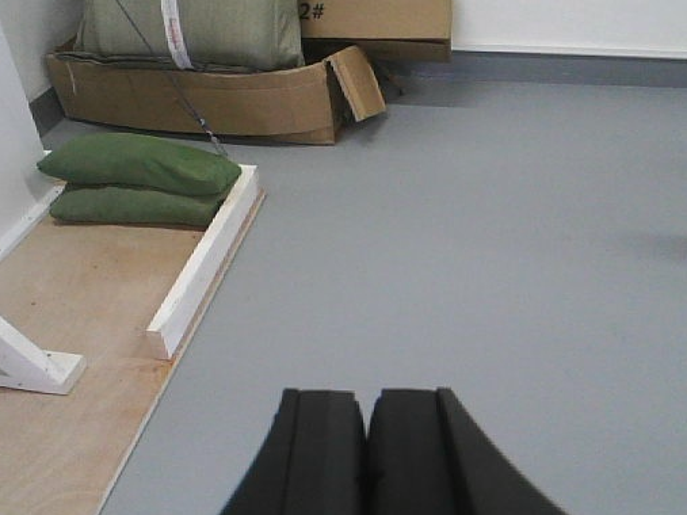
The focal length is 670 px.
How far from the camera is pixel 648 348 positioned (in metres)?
1.337

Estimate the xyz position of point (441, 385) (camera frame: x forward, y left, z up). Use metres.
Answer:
(1.207, -0.177, -0.233)

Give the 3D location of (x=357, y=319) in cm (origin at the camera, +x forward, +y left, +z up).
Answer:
(144.7, -3.0, -13.4)

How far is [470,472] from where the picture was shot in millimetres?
108

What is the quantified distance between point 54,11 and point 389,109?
111.2 cm

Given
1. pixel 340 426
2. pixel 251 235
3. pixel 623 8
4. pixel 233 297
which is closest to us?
pixel 340 426

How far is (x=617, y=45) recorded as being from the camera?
7.458 ft

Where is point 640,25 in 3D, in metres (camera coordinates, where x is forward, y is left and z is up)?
(2.215, -0.991, 0.777)

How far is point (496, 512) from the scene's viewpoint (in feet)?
0.315

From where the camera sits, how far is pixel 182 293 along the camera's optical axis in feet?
4.601

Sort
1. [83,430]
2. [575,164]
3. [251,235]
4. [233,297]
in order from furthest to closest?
[575,164] > [251,235] > [233,297] > [83,430]

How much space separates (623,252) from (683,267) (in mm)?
133

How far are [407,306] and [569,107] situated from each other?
1.155 m

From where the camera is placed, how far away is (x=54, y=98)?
223.2 cm

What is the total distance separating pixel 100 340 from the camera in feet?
4.618

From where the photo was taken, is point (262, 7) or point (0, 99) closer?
point (0, 99)

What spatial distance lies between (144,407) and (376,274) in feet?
1.940

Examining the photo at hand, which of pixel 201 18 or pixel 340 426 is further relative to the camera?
pixel 201 18

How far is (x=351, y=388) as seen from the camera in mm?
1248

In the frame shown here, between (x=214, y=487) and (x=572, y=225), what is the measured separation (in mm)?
1081

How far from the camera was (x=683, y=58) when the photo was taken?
88.40 inches

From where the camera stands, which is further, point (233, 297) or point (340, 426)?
point (233, 297)

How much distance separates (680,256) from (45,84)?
192.9 centimetres
